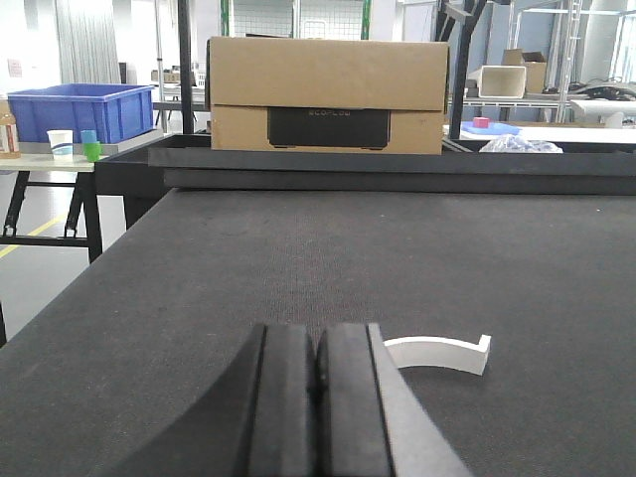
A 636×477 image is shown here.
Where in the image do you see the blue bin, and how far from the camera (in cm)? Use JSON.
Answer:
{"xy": [75, 108], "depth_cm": 143.3}

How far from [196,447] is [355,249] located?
60.1 cm

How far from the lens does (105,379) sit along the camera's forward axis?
1.270 feet

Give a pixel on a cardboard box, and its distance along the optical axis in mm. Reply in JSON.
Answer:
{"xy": [328, 94], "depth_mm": 938}

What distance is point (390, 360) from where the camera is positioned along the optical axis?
0.315 feet

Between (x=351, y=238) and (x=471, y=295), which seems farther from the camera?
(x=351, y=238)

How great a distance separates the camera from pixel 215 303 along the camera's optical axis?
510mm

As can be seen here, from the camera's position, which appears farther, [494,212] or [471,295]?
[494,212]

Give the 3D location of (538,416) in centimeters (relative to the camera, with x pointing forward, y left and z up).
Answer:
(35.6, -16.6, -14.3)

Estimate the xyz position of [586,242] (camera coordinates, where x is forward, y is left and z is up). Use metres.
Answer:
(0.710, -0.400, -0.037)

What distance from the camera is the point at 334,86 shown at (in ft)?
3.07

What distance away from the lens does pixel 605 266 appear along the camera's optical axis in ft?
2.06

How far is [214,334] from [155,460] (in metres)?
0.40

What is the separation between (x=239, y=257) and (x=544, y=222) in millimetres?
502

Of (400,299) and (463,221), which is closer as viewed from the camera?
(400,299)

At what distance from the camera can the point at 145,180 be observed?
4.290 ft

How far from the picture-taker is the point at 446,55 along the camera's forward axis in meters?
0.95

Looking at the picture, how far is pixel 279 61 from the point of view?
922mm

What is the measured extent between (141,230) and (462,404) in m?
0.53
